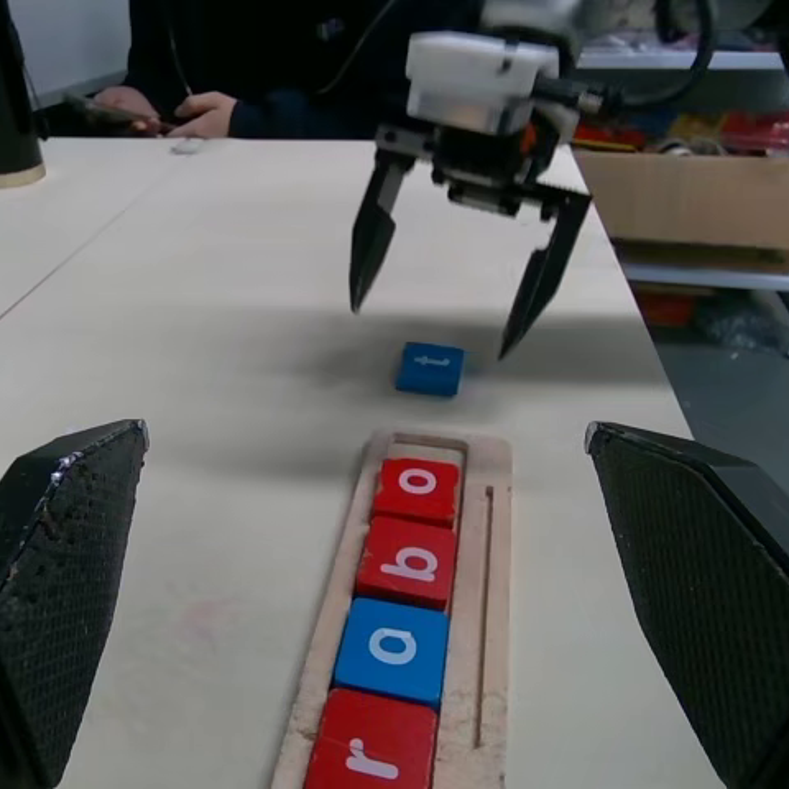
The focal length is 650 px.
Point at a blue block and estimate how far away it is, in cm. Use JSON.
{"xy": [395, 645], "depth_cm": 20.7}
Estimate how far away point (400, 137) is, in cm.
30.3
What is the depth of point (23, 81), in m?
0.64
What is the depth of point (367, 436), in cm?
30.7
